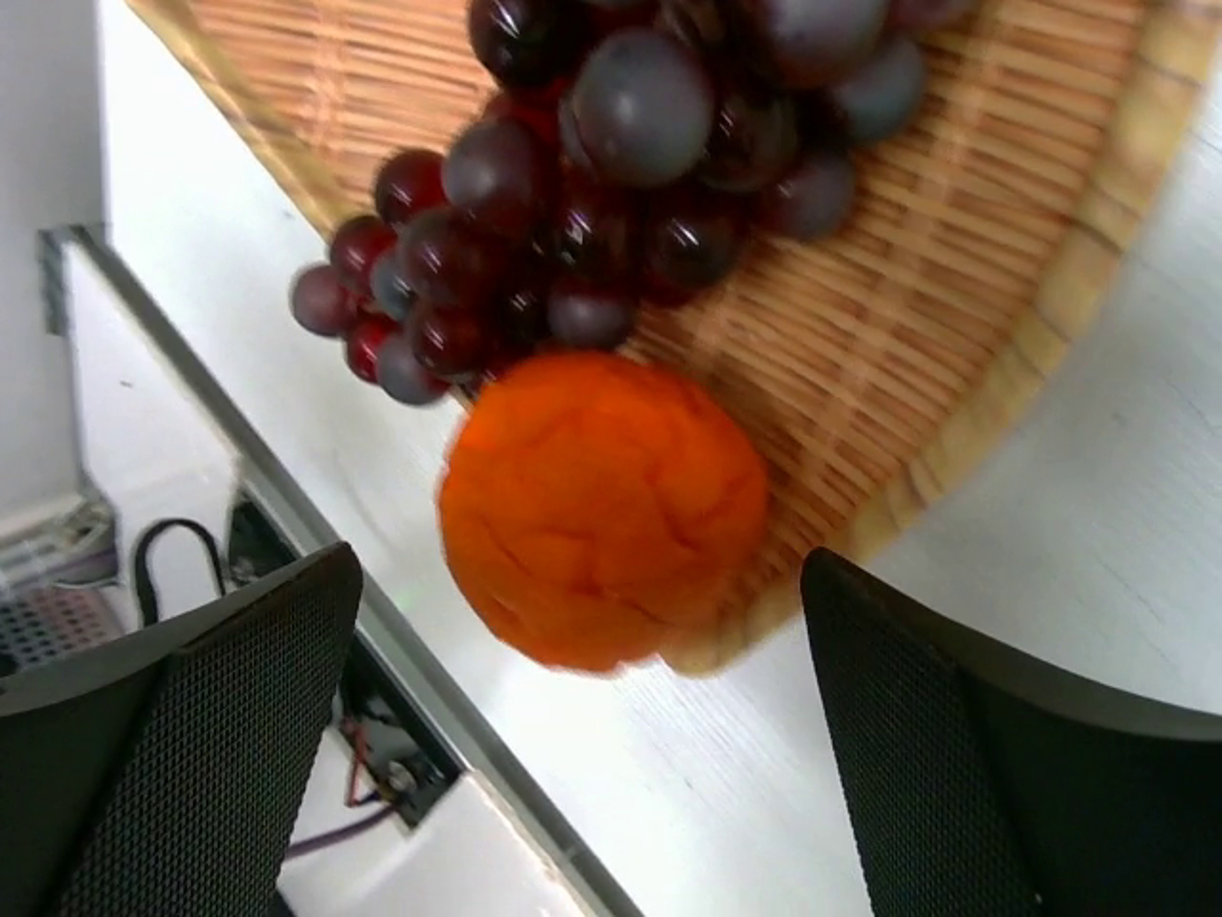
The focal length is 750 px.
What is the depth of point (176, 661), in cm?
8.7
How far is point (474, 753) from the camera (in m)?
0.357
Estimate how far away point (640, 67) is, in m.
0.100
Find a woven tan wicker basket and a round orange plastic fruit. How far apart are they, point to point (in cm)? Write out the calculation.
Woven tan wicker basket: pixel (993, 230), depth ~ 13.0 cm
Round orange plastic fruit: pixel (602, 507), depth ~ 13.2 cm
Gap in the image plane ~ 8.4 cm
Depth gap = 13.2 - 13.0 = 0.2 cm
Straight-line distance = sqrt(gap in the image plane**2 + depth gap**2) = sqrt(8.4**2 + 0.2**2) = 8.4 cm
